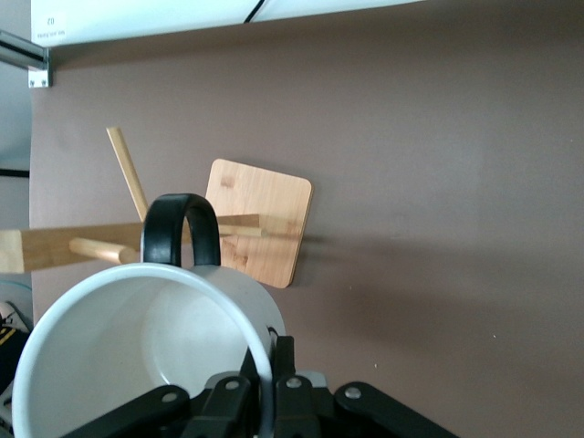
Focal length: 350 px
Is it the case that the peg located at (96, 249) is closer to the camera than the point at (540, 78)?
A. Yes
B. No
A.
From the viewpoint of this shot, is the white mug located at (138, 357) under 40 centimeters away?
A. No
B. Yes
B.
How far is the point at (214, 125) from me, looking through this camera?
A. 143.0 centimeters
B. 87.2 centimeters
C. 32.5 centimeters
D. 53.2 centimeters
D.
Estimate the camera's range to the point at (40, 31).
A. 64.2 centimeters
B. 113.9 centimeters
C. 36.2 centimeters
A.
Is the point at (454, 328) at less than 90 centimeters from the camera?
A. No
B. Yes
B.
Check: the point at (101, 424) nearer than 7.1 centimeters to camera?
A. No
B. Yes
A.
